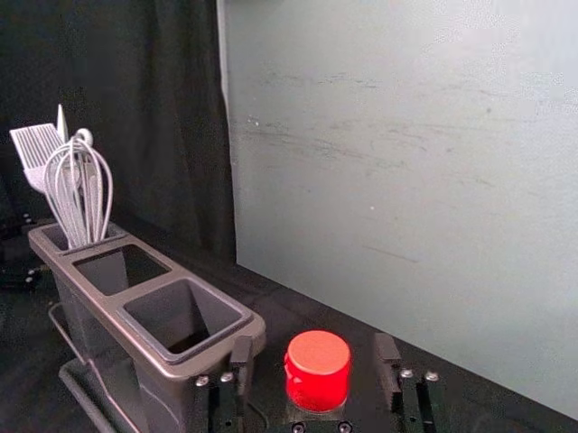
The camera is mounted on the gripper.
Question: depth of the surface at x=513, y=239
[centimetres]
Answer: roughly 59.5 cm

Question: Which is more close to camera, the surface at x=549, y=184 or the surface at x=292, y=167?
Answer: the surface at x=549, y=184

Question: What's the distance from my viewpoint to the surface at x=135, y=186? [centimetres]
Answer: roughly 89.4 cm

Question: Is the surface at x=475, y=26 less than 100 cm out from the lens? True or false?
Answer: true

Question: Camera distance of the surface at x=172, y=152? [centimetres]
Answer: roughly 91.3 cm

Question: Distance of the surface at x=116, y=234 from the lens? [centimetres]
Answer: roughly 29.2 cm

